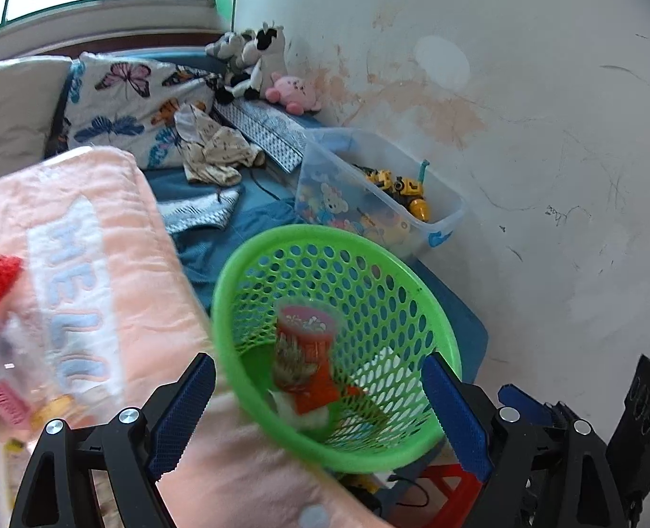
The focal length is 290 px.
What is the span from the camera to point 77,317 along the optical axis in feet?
0.593

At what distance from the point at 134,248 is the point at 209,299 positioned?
1.145ft

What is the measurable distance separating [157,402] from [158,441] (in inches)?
0.66

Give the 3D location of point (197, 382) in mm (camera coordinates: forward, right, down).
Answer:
(93, -46, 43)

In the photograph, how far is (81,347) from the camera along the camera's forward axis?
0.548ft

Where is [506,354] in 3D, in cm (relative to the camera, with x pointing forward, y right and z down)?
(81.4, 61.4, 29.7)

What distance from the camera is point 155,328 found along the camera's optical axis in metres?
0.205

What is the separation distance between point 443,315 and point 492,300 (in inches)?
23.98

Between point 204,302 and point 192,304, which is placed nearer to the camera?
point 192,304

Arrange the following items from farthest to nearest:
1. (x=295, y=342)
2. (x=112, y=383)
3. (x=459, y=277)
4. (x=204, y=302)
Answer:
(x=459, y=277) → (x=204, y=302) → (x=295, y=342) → (x=112, y=383)

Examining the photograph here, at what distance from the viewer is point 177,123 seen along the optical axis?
834mm

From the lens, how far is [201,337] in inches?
8.46

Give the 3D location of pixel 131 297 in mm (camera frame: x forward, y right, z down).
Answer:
(213, -168, 27)

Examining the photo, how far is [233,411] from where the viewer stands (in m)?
0.182

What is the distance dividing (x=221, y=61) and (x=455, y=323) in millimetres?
1362

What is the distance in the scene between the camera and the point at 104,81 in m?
0.632

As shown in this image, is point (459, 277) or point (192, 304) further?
point (459, 277)

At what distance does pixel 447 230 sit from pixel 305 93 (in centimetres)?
73.4

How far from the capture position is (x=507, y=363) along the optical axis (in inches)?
32.13

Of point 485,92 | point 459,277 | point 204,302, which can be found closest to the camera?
point 204,302

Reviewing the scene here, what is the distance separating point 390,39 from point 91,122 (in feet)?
3.385

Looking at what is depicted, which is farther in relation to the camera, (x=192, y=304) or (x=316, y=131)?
(x=316, y=131)

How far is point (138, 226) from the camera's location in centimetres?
26.8
